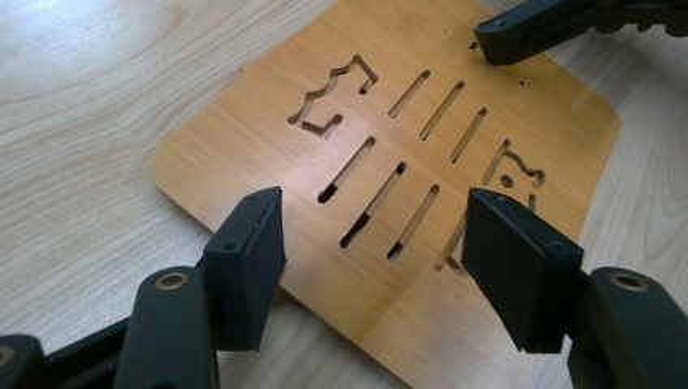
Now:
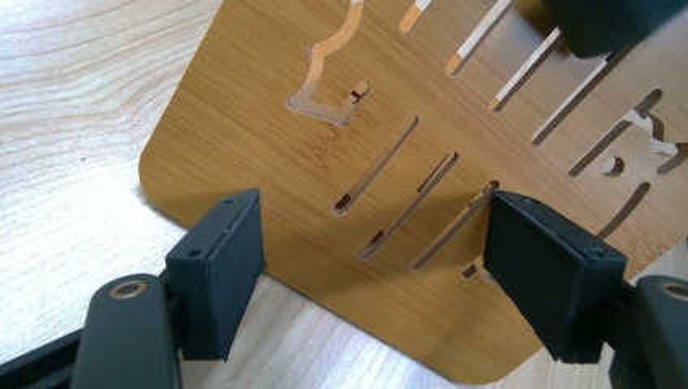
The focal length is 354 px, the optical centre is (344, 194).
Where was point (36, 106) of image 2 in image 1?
[89, 144]
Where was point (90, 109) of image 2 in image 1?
[128, 140]
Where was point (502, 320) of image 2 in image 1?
hidden
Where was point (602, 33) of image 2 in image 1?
moved
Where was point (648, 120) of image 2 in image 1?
moved
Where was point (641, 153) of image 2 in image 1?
moved
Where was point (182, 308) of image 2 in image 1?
on the gripper
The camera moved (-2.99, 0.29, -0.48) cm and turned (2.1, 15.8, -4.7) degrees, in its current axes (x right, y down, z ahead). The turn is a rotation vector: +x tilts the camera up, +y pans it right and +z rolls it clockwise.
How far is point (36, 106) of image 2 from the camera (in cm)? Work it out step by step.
Same point in image 1: (89, 144)
Lens distortion: small
Without the rotation = (89, 144) rotated by (-2.1, -15.8, 4.7) degrees = (-92, 113)
Parallax in x = -92 - 36 = -128 px
Pixels from centre = -92 - 344 = -436 px
Depth = (focal length * move right - pixels from centre * move ahead) / parallax = (354 * (-2.99) - (-436) * (-0.48)) / (-128) = (-1058.46 - 209.28) / (-128) = -1267.74 / (-128) = 9.9 cm
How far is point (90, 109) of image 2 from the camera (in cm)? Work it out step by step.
Same point in image 1: (128, 140)
Lens distortion: small
Without the rotation = (128, 140) rotated by (-2.1, -15.8, 4.7) degrees = (-29, 115)
Parallax in x = -29 - 90 = -119 px
Pixels from centre = -29 - 344 = -373 px
Depth = (focal length * move right - pixels from centre * move ahead) / parallax = (354 * (-2.99) - (-373) * (-0.48)) / (-119) = (-1058.46 - 179.04) / (-119) = -1237.5 / (-119) = 10.4 cm
